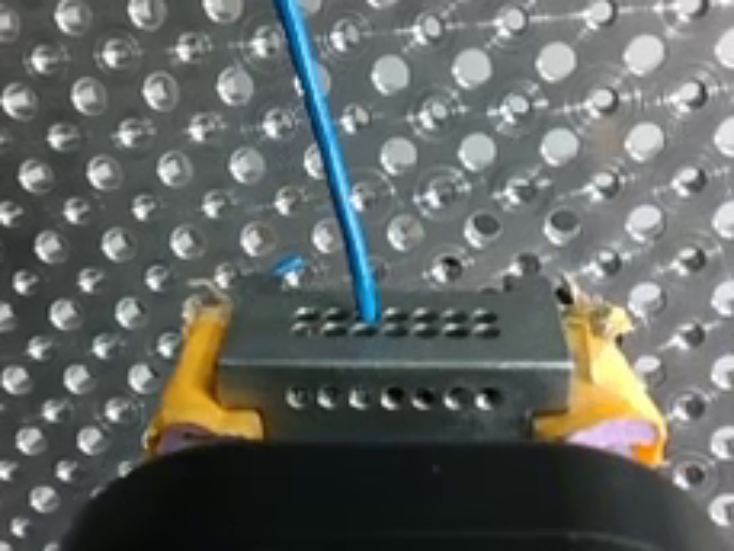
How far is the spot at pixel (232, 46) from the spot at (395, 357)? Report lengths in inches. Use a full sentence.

Measured point to point, the spot at pixel (232, 46) and the spot at (395, 357) are 5.9 inches apart.

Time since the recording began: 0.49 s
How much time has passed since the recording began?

0.49 seconds have passed since the recording began.

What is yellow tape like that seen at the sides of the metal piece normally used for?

Sticking or holding things together

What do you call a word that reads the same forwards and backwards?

A word that reads the same forwards and backwards is called a palindrome.

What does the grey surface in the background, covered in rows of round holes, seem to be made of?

Shiny metal

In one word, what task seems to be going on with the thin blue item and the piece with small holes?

Insertion

